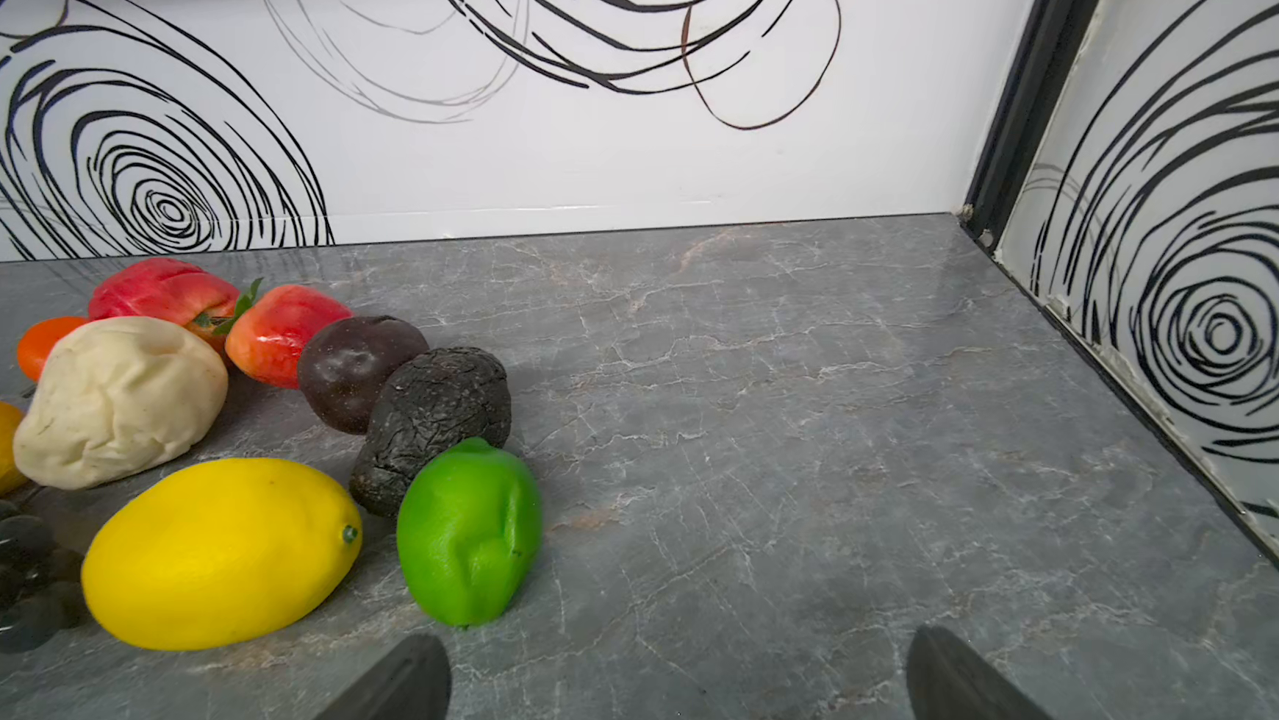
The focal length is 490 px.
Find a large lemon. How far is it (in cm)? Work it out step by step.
Position in the image: (223, 554)
Edge pixels: (201, 463), (241, 640)
Size in pixels = √((241 − 201)² + (640 − 463)²) = 181 px
Real size ≈ 6.4 cm
Depth = focal length × real size / size in pixels = 490 × 6.4 / 181 = 17.3 cm
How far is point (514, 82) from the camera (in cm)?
40.7
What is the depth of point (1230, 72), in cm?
27.0
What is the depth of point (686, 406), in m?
0.281
